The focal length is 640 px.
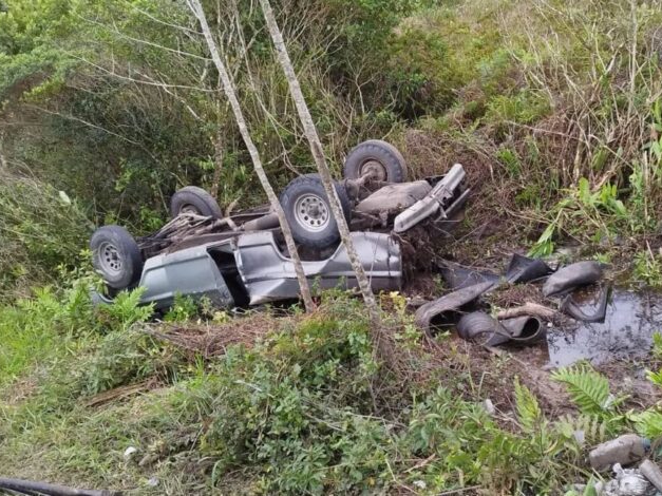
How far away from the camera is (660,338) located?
12.7ft

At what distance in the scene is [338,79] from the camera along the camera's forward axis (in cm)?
809

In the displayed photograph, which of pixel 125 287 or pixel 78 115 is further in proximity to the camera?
pixel 78 115

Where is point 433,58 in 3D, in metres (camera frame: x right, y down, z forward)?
(1.34, -2.49, 8.36)

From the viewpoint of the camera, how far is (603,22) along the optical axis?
20.6ft

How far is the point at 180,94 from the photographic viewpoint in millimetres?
7533

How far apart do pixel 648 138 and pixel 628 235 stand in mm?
974

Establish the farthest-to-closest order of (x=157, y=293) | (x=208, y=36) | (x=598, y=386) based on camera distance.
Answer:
(x=157, y=293) → (x=208, y=36) → (x=598, y=386)

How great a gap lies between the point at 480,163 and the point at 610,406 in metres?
3.67

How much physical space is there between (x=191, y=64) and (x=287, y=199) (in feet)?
9.86

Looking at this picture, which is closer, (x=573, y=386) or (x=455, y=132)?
(x=573, y=386)

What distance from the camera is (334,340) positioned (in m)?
3.84

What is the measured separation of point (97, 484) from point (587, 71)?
5688 mm

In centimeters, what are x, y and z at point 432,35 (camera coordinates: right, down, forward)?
(134, -280, 839)

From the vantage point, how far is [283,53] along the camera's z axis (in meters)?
3.72

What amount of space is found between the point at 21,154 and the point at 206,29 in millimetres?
4369

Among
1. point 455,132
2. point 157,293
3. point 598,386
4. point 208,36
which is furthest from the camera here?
point 455,132

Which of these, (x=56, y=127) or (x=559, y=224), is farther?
(x=56, y=127)

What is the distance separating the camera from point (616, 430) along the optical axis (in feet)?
10.2

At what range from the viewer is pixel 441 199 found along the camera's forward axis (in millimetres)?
5438

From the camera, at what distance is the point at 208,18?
7448 mm

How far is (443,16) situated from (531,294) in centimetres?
675

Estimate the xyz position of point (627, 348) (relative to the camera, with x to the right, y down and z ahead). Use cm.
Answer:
(194, 66, 415)
